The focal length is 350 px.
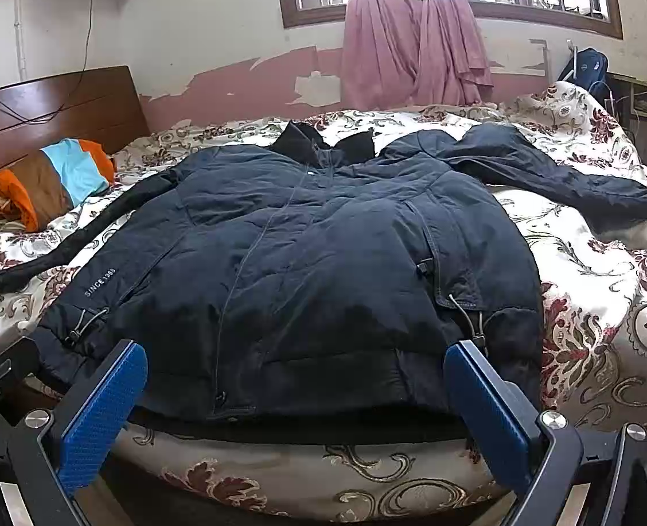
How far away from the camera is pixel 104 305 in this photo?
0.633 feet

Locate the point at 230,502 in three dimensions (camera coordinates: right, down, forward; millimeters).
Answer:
(-45, 127, 151)

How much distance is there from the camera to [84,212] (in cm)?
83.5

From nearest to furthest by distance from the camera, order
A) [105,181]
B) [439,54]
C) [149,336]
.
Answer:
[149,336] < [105,181] < [439,54]

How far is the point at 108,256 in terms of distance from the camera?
0.236 meters

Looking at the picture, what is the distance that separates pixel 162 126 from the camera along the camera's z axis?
5.382 ft

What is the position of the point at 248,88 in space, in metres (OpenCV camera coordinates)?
(-0.351, -0.836, 1.519)

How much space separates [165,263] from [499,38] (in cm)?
173.3

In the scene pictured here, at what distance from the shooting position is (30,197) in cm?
72.5

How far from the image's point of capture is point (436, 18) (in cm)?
122.1

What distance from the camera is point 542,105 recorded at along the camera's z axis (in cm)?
115.8

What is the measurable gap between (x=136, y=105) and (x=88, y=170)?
74.9cm

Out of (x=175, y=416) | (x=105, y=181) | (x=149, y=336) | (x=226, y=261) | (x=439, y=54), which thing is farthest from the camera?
(x=439, y=54)

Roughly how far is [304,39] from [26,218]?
1350 millimetres

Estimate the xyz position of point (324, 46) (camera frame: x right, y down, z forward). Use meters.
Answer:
(0.022, -0.980, 1.392)

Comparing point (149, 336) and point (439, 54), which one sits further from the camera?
point (439, 54)

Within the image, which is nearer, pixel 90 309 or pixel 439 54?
pixel 90 309

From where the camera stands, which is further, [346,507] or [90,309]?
[90,309]

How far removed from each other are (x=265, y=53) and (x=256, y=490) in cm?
169.9

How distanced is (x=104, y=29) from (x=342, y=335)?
1.952m

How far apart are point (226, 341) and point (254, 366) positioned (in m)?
0.020

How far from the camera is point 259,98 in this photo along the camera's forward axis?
1.542 m

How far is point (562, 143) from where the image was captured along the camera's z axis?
934mm
